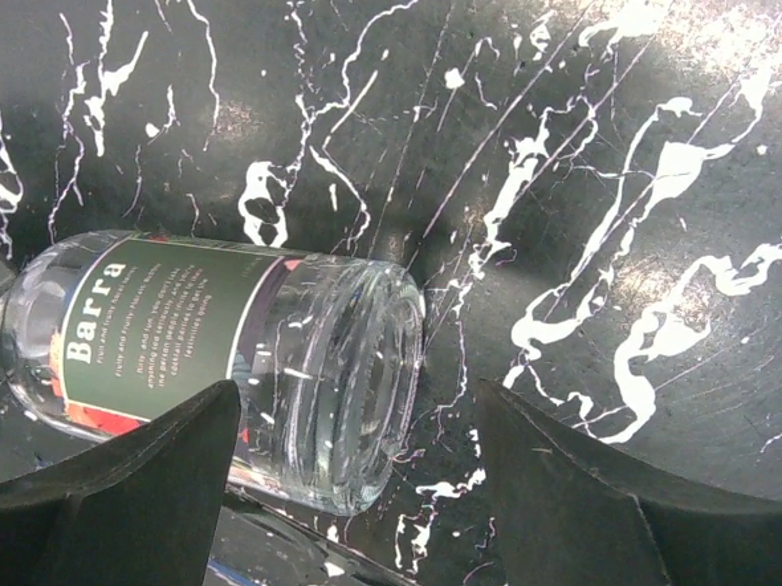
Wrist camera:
**How much left-right adjustment before the fingers are lined up with the bottle?**
Roughly 75 mm to the left for the bottle.

**Determine how far the end effector tips are from the dark green label.**
About 70 mm straight-line.

**Estimate the distance from the camera to the bottle.**
Its depth is about 168 mm.

